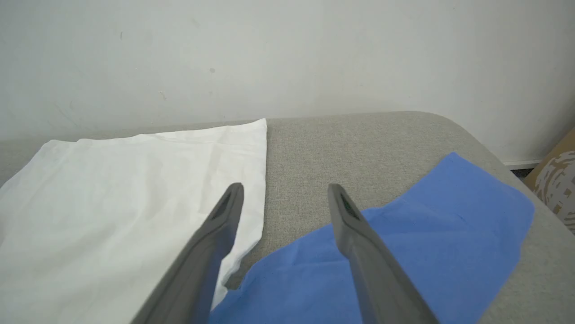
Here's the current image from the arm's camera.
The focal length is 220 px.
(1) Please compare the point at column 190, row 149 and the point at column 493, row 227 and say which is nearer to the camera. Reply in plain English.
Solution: The point at column 493, row 227 is closer to the camera.
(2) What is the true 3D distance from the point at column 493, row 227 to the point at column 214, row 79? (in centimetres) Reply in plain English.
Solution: Around 50.1 cm.
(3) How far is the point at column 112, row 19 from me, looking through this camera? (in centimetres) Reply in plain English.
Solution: The depth is 38.1 cm.
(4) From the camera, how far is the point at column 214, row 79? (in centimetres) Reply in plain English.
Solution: About 47.0 cm.
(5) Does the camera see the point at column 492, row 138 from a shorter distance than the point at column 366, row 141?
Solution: No
